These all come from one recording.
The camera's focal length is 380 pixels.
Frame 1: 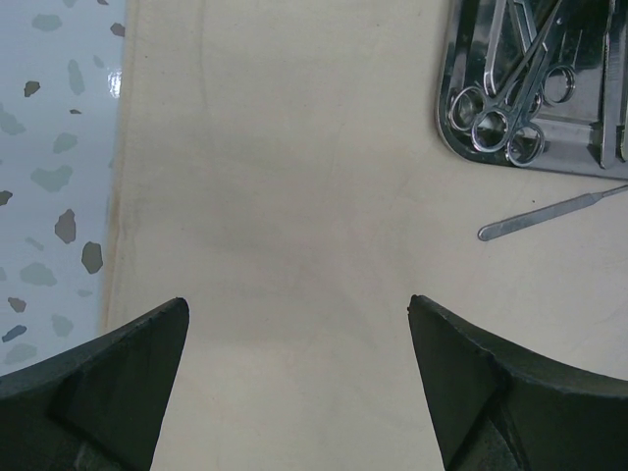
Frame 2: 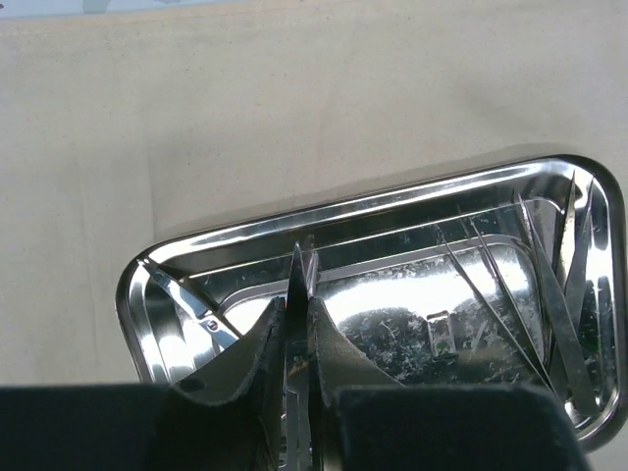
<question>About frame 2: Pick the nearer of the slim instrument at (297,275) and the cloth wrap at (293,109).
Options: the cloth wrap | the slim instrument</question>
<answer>the slim instrument</answer>
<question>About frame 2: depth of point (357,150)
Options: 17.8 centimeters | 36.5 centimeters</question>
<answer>17.8 centimeters</answer>
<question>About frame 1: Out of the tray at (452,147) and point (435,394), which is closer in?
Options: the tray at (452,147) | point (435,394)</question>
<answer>point (435,394)</answer>
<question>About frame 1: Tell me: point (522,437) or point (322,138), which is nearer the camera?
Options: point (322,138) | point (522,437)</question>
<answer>point (522,437)</answer>
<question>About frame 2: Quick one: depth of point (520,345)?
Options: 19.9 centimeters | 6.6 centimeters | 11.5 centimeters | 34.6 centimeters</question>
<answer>19.9 centimeters</answer>
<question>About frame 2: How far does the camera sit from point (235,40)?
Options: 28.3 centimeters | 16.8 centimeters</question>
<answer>16.8 centimeters</answer>
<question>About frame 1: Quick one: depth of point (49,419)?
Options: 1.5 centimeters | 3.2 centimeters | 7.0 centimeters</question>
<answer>7.0 centimeters</answer>
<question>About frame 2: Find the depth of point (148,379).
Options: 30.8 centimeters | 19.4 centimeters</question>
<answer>19.4 centimeters</answer>
